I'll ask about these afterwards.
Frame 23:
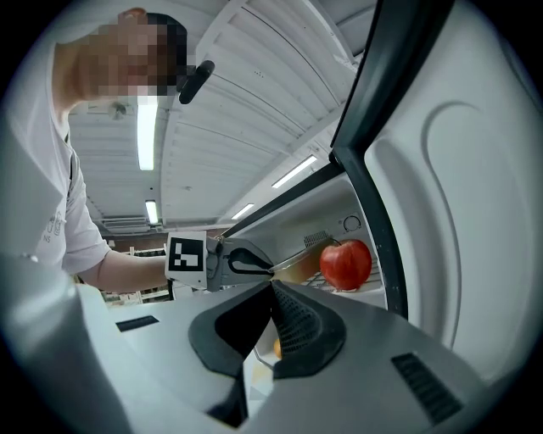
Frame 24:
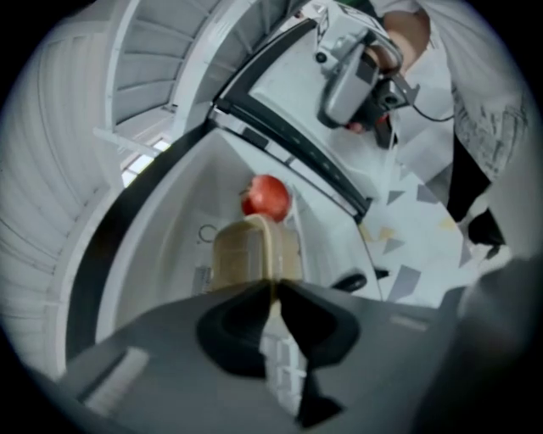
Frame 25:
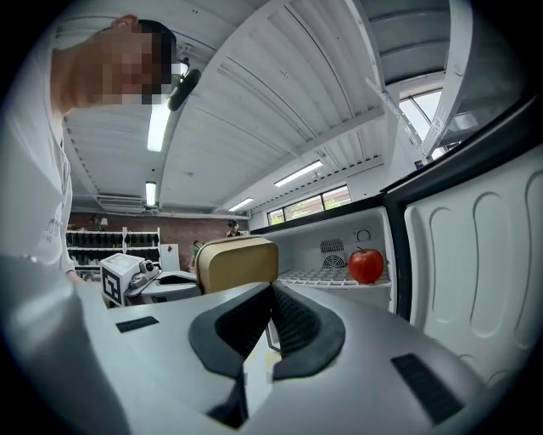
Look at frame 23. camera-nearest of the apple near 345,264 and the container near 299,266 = the apple
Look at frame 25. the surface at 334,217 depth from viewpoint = 264 mm
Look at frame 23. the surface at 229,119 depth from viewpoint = 1425 mm
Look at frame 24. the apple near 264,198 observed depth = 178 mm
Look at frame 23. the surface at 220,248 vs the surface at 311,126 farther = the surface at 311,126
